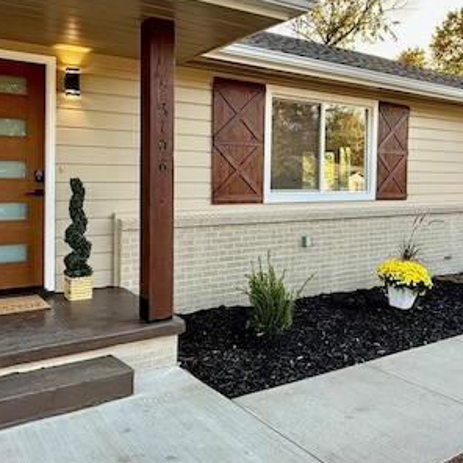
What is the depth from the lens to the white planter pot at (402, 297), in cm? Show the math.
Edges: (386, 296), (418, 296)
Real size across the view: about 36.0 cm
Apparent size = 418 - 386 = 32 px
Focal length: about 490 px
Distance from the camera = focal length * real size / apparent size = 490 * 36.0 / 32 = 551.2 cm
